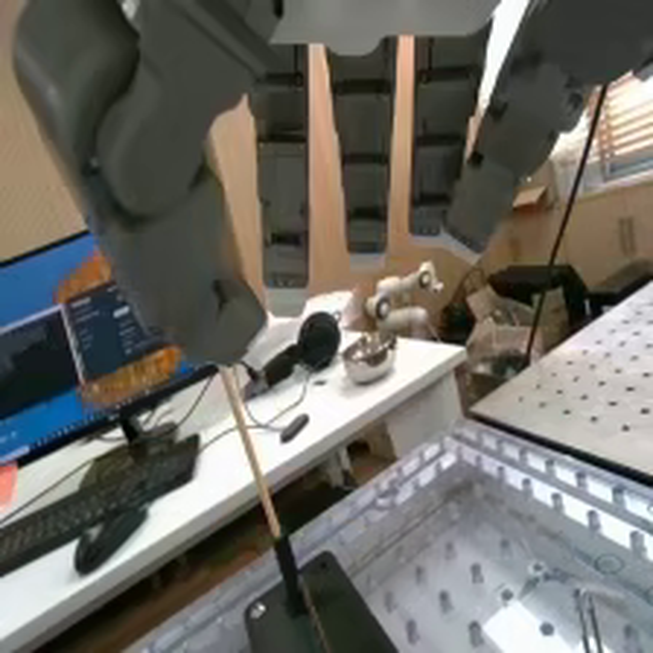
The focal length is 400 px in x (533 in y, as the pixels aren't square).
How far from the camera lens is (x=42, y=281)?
0.844m

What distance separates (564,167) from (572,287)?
75.4 centimetres

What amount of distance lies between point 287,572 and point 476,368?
209.3cm

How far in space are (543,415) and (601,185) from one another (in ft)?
8.673

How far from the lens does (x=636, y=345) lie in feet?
1.305

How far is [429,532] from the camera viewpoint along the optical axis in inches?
11.30

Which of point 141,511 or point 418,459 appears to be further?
point 141,511

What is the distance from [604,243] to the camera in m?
2.450

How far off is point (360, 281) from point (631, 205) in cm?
163.5

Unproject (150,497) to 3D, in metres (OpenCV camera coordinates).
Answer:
(-0.308, 0.221, 0.676)

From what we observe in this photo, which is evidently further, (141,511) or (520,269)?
(520,269)

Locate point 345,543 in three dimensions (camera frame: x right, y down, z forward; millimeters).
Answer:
(11, 127, 307)

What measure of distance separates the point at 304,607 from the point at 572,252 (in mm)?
2868

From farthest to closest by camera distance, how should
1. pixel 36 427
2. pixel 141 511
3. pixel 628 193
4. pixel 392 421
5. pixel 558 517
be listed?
1. pixel 628 193
2. pixel 36 427
3. pixel 392 421
4. pixel 141 511
5. pixel 558 517

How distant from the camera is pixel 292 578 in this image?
24.9 centimetres

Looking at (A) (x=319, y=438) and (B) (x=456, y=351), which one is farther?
(B) (x=456, y=351)

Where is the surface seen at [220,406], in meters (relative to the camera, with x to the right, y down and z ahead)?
(-0.280, 0.155, 1.009)

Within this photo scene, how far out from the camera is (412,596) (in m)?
0.245

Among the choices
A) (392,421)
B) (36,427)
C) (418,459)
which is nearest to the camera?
(418,459)

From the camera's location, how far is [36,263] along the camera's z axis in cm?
84.4

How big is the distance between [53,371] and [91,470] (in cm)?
18.4

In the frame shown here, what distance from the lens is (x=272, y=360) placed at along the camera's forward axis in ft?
3.356

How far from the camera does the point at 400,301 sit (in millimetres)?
2852
